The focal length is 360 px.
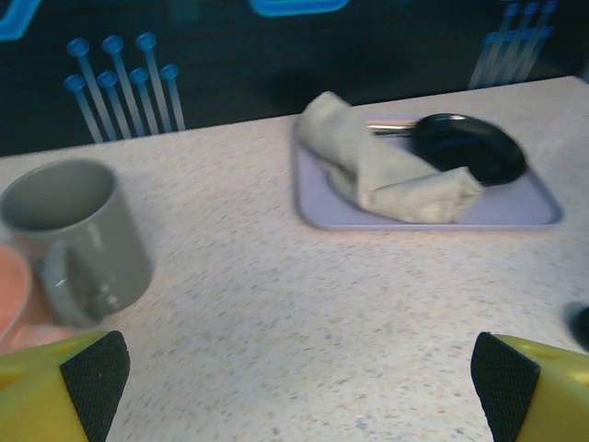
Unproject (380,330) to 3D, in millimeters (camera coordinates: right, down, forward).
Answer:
(76, 97, 316)

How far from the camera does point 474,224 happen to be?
40.3cm

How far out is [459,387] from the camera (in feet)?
0.94

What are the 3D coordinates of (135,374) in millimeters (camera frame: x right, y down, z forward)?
(-127, 123, 284)

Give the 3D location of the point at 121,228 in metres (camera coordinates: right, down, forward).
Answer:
(-0.132, 0.006, 0.273)

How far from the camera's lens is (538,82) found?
65.7 cm

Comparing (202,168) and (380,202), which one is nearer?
(380,202)

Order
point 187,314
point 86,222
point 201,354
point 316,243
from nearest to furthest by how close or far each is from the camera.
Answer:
point 86,222, point 201,354, point 187,314, point 316,243

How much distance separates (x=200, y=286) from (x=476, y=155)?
38.7cm

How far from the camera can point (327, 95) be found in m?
0.49

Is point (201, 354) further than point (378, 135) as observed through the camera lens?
No

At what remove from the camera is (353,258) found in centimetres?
36.9

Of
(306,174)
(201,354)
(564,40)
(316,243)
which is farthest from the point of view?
(564,40)

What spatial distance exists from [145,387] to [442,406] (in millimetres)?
231

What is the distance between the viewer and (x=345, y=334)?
0.31 metres

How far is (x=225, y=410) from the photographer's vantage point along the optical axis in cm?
26.9

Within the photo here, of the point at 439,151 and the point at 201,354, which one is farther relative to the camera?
the point at 439,151

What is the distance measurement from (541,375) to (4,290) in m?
0.33

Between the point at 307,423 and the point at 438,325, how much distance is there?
0.14 m

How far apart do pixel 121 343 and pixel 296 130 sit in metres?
0.43

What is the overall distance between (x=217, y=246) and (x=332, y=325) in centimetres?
14.3

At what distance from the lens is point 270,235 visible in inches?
15.21

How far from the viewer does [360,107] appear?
571mm
